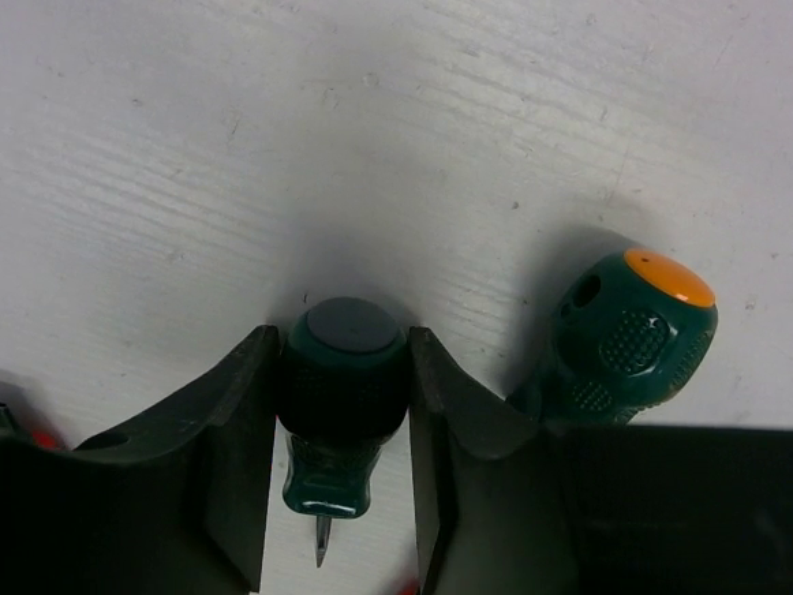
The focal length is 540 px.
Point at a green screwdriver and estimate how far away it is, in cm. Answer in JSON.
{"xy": [341, 385], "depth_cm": 12.1}
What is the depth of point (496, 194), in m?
0.137
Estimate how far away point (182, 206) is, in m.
0.136
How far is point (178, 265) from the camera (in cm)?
14.2
